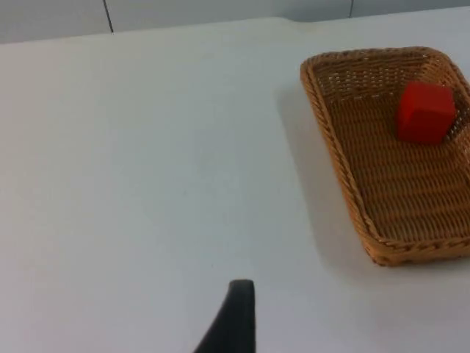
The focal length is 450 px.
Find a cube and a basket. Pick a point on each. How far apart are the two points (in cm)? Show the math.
Cube: pixel (424, 112), depth ≈ 51.9 cm
Basket: pixel (334, 154), depth ≈ 48.0 cm
Offset across the image ≈ 12.1 cm
Depth offset = 51.9 - 48.0 = 3.9 cm
Total distance = sqrt(offset across the image^2 + depth offset^2) = sqrt(12.1^2 + 3.9^2) = 12.7 cm
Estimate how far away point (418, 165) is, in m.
0.534
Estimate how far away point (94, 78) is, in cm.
68.4
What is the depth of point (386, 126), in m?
0.579
